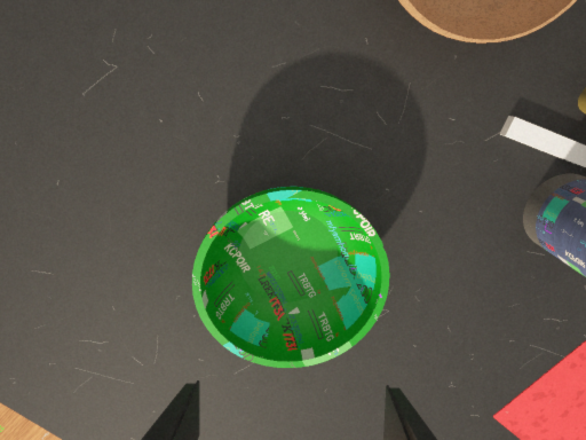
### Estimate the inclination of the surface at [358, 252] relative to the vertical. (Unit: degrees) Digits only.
35

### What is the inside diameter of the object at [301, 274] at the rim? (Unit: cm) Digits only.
10

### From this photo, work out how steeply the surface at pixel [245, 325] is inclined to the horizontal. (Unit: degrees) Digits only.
64

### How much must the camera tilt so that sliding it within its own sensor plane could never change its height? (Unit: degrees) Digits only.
20

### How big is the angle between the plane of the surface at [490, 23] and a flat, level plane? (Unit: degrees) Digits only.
54

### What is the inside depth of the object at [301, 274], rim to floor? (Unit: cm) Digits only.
4

